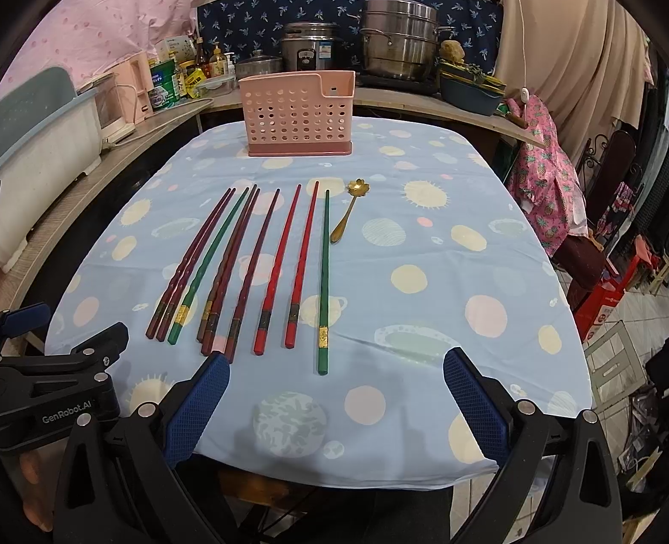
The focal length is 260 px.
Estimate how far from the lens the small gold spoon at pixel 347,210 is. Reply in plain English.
0.318 m or so.
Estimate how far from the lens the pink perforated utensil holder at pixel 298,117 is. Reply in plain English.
0.373 m or so.
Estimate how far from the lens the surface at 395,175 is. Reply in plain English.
0.375 m or so.
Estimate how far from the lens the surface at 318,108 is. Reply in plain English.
0.362 m or so.
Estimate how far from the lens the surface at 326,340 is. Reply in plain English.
0.203 m or so.
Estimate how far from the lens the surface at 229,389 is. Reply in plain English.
0.180 m or so.
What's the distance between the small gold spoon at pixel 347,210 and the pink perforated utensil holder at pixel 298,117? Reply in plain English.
My estimate is 0.199 m.
